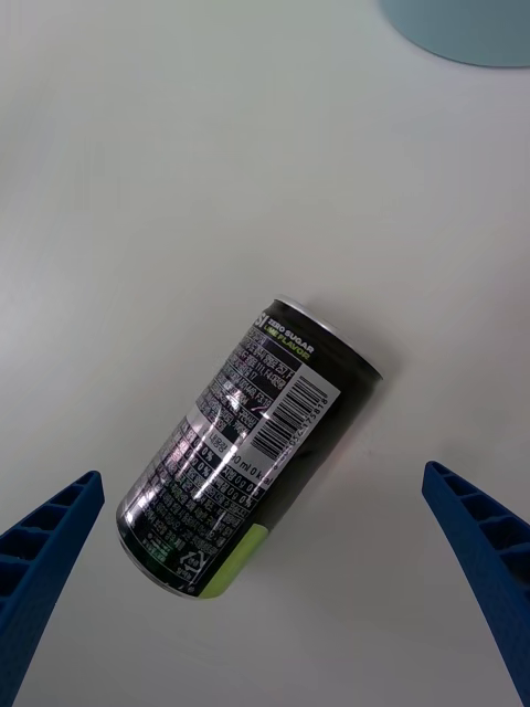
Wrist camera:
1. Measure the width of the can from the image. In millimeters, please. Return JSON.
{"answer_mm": 50}
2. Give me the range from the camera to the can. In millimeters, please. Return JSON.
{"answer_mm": 143}
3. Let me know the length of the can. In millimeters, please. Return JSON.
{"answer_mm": 102}
